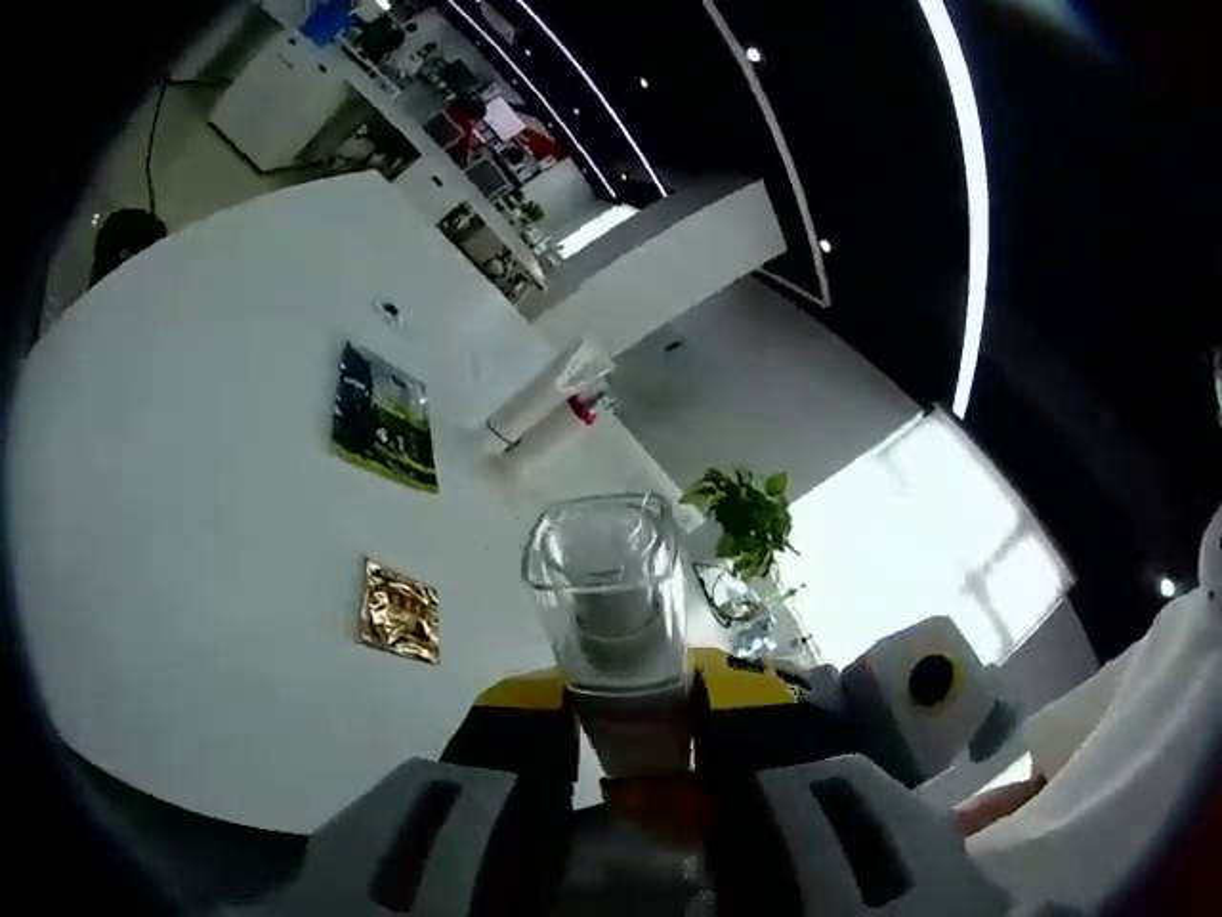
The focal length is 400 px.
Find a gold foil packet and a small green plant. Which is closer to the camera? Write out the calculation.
Gold foil packet: pixel (401, 625), depth: about 22.2 cm
Small green plant: pixel (749, 511), depth: about 118.9 cm
Compare the depths: 22.2 < 118.9
Closer: gold foil packet
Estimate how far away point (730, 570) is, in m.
1.230
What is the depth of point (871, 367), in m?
2.735
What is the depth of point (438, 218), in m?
1.699
